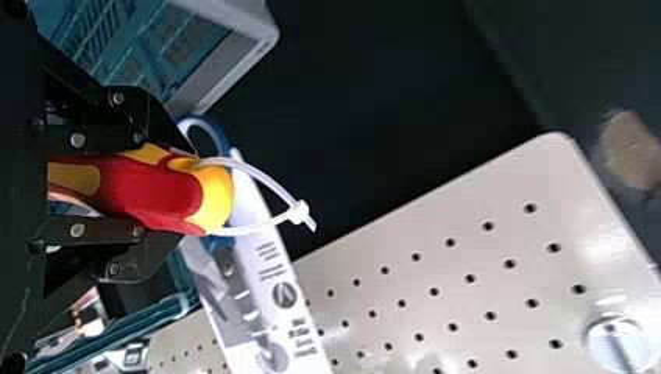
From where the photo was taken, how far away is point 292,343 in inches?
8.38

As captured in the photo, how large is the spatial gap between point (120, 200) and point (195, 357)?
361mm

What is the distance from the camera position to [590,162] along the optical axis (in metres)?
0.230

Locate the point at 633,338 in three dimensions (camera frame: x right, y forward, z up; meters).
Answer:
(0.182, 0.201, -0.092)

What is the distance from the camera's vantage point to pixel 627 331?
202mm

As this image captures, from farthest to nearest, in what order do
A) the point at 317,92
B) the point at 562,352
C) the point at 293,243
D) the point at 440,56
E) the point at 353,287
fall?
1. the point at 293,243
2. the point at 317,92
3. the point at 353,287
4. the point at 440,56
5. the point at 562,352

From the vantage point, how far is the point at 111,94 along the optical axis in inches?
4.44

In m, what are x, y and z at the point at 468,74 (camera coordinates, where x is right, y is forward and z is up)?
(0.105, 0.255, 0.085)

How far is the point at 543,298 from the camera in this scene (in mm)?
224

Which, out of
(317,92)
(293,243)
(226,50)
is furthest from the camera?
(293,243)

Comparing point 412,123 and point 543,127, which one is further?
point 412,123

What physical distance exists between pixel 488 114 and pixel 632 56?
0.291 ft

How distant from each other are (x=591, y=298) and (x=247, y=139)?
0.326 metres

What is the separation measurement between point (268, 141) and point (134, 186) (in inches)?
9.67

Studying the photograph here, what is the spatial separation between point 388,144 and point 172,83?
0.173 meters

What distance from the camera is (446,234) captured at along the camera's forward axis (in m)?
0.250

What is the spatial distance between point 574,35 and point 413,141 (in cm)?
12.8

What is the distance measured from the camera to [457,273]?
249mm

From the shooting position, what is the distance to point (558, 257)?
218 millimetres

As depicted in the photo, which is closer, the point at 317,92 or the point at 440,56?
the point at 440,56

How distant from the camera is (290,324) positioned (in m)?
0.212

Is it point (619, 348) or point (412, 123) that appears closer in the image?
point (619, 348)

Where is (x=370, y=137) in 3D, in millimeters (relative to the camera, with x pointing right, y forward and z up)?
(35, 299, 42)
